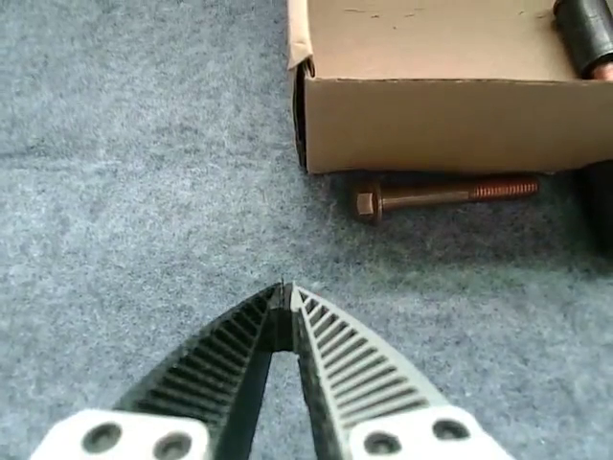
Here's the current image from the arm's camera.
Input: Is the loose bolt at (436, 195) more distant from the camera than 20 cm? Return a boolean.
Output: false
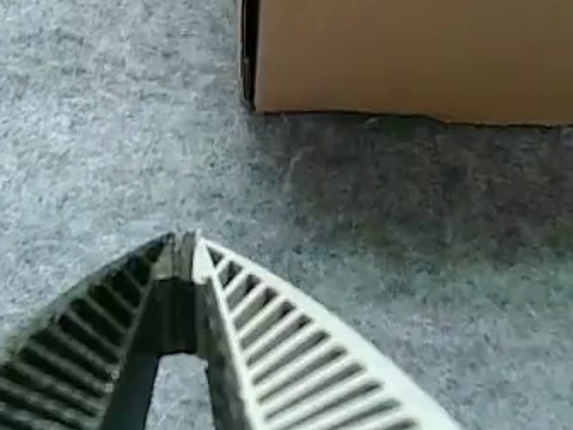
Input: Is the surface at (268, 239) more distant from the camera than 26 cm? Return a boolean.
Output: false
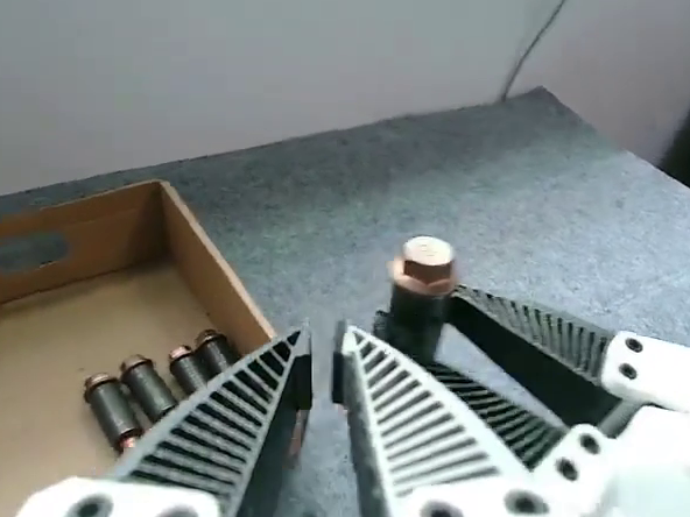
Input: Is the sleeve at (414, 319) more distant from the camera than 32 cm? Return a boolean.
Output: false
